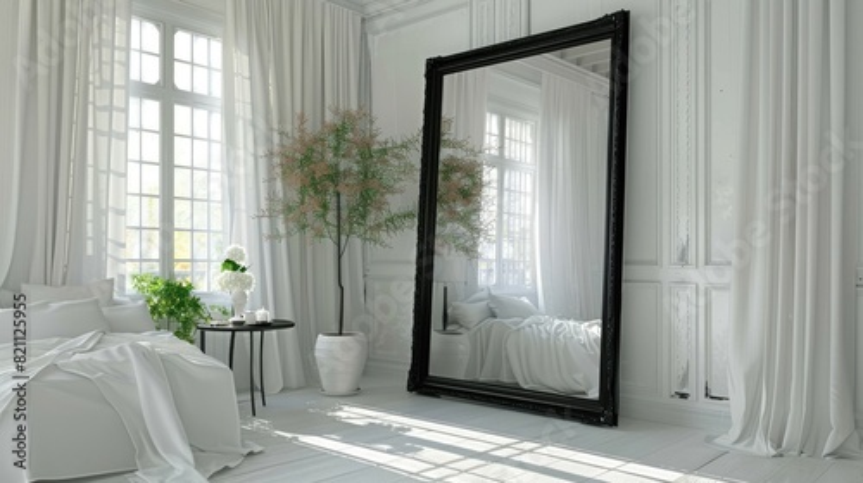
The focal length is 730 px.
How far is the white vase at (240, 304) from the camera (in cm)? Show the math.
Edges: (238, 289), (241, 316)
Actual span ≈ 18.2 cm
Span in pixels = √((241 - 238)² + (316 - 289)²) = 27 px
Depth = focal length · actual span / span in pixels = 730 · 18.2 / 27 = 492.1 cm
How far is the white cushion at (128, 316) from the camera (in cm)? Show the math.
Edges: (106, 320), (150, 314)
Actual span ≈ 28.4 cm
Span in pixels = √((150 - 106)² + (320 - 314)²) = 44 px
Depth = focal length · actual span / span in pixels = 730 · 28.4 / 44 = 471.2 cm
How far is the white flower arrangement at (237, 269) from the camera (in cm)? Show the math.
Edges: (233, 245), (233, 293)
Actual span ≈ 33.3 cm
Span in pixels = 293 - 245 = 48 px
Depth = focal length · actual span / span in pixels = 730 · 33.3 / 48 = 506.4 cm
